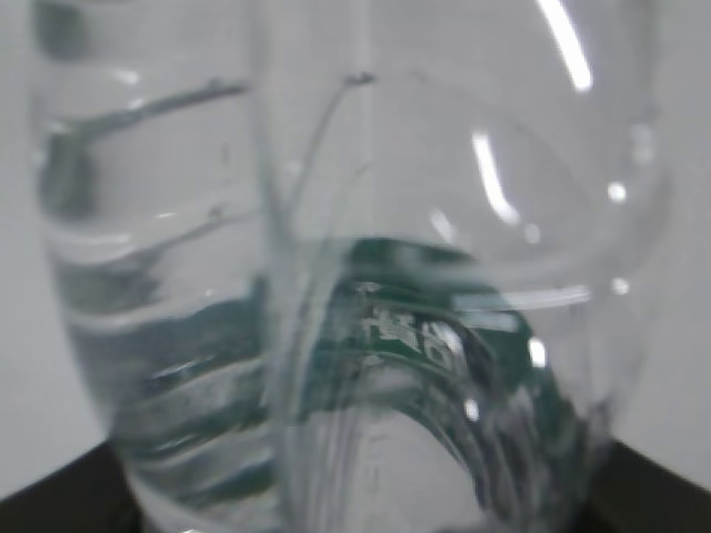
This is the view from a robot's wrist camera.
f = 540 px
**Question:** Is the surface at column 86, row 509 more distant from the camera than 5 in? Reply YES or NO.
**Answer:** NO.

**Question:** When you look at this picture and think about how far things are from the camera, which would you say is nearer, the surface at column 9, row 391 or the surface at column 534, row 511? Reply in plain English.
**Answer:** The surface at column 534, row 511.

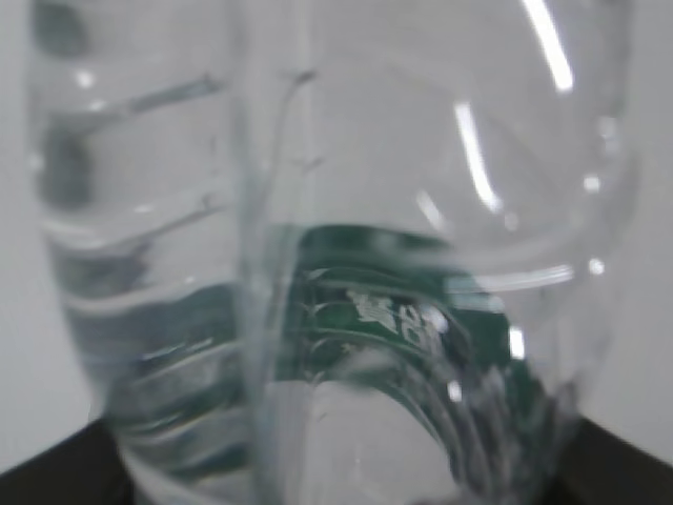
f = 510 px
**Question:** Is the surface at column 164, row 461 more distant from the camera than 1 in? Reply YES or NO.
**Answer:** YES.

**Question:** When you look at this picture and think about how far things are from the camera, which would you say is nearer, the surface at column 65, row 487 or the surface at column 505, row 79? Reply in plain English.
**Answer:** The surface at column 65, row 487.

